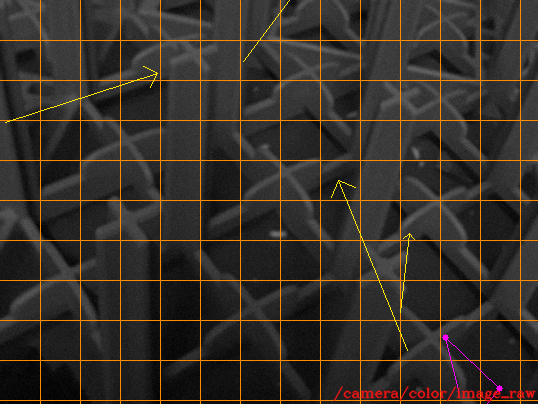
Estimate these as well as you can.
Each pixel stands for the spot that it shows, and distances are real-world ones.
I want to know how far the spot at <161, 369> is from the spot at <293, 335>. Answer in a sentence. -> distance from the spot at <161, 369> to the spot at <293, 335> is roughly 43 mm
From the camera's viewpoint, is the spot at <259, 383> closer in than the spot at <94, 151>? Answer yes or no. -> yes
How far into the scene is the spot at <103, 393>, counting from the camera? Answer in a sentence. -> From the viewpoint of this photo, the spot at <103, 393> is 226 mm away.
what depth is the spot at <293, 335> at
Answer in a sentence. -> The camera sees the spot at <293, 335> at a depth of 241 mm.
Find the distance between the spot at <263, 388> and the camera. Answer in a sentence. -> The estimated depth of the spot at <263, 388> from the camera is 228 mm.
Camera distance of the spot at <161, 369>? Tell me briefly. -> The spot at <161, 369> sits 216 mm from the camera.
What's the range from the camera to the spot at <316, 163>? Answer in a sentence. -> Along the camera's viewing axis, the spot at <316, 163> is 273 mm out.
